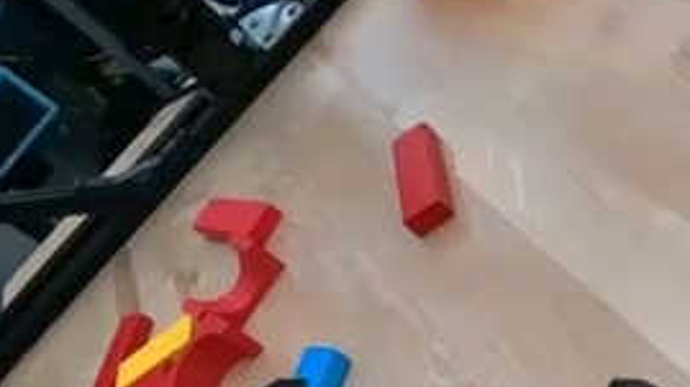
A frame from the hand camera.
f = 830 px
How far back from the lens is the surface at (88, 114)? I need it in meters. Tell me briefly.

About 2.99 m from the camera.

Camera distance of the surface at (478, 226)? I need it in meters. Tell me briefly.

Depth: 0.42 m.

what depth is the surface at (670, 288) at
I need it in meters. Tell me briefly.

Looks like 0.32 m.

